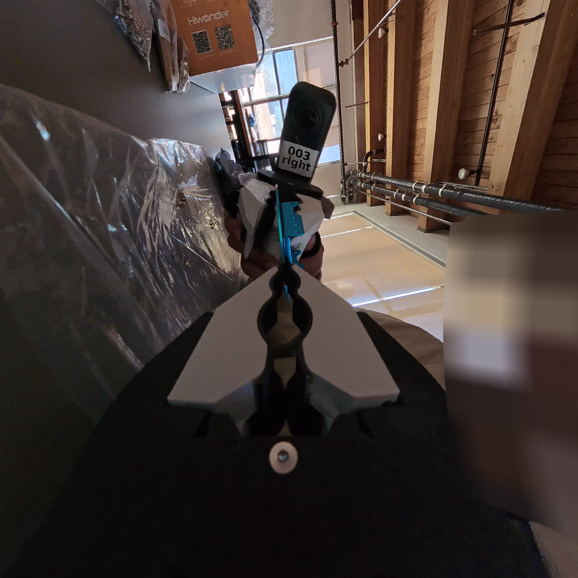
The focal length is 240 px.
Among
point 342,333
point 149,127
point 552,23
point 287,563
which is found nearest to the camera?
point 287,563

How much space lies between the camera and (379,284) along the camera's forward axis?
10.371 feet

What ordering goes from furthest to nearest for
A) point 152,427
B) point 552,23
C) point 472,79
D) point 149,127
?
point 472,79
point 552,23
point 149,127
point 152,427

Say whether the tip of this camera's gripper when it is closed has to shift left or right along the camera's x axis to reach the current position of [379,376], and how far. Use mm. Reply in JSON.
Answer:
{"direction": "right", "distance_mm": 26}

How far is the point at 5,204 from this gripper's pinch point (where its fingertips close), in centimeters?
11.7

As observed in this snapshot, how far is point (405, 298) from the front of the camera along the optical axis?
2.830 metres

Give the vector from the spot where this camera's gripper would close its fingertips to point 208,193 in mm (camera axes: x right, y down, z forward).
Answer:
(-92, -95, 125)

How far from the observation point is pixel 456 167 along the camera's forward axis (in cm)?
341.3

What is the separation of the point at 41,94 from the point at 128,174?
0.037 m

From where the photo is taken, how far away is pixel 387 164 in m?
4.594

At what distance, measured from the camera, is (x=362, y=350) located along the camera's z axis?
79 millimetres

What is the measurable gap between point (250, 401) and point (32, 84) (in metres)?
0.124

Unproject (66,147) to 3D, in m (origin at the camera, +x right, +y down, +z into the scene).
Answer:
(-0.062, -0.040, 0.068)

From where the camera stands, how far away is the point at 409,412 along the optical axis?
62 millimetres

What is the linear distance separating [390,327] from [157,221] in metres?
0.346

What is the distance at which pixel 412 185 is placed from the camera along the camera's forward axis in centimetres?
354.5

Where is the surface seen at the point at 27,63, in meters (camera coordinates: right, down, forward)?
(-0.086, -0.074, 0.080)

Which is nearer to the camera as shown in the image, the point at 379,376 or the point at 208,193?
the point at 379,376

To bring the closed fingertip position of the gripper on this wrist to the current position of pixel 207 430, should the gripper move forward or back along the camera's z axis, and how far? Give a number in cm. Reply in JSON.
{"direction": "back", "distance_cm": 9.4}

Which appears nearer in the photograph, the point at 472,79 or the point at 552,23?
the point at 552,23

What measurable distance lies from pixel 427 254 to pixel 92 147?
12.468ft

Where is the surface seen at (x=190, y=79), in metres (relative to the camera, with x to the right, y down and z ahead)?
(-0.114, -0.243, 0.281)

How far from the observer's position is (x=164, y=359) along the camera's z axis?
0.075 meters

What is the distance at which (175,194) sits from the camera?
18.1cm

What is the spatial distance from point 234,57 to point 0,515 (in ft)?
1.192

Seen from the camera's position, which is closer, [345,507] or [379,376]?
[345,507]

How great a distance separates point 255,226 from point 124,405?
0.383 ft
